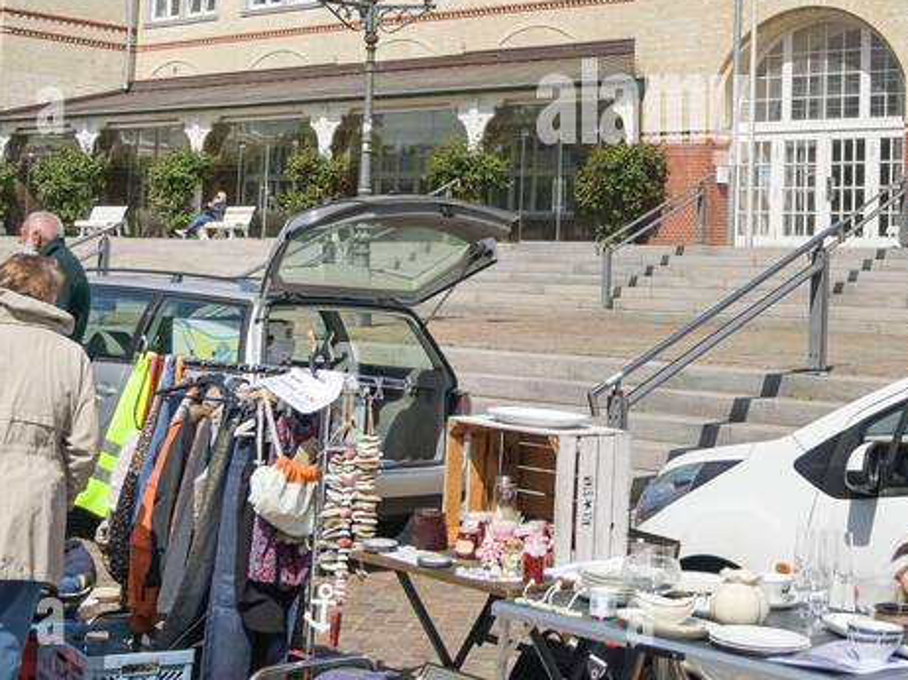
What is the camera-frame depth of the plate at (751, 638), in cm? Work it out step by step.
Edge pixels: (706, 630), (808, 647)
True size parallel to the image plane ≈ 31.3 cm
Apparent size = √((808 − 706)² + (647 − 630)²) = 103 px
Focal length ≈ 1510 px
Distance from the camera = focal length × true size / apparent size = 1510 × 31.3 / 103 = 458.9 cm
